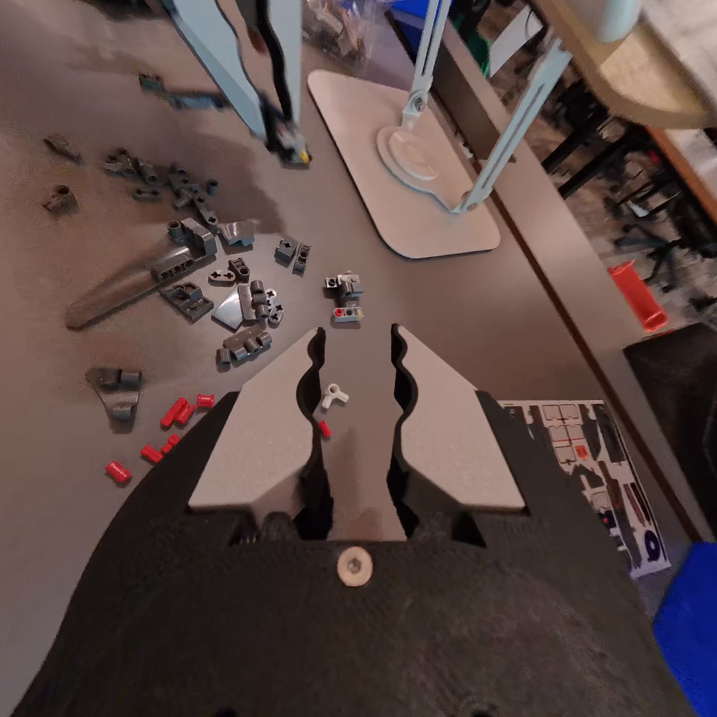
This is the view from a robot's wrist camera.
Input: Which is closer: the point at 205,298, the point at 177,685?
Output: the point at 177,685
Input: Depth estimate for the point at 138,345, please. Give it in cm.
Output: 16.0cm
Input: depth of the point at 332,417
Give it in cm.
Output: 19.1cm
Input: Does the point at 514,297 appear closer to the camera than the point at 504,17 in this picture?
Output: yes
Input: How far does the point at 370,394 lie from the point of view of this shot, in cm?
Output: 20.7cm
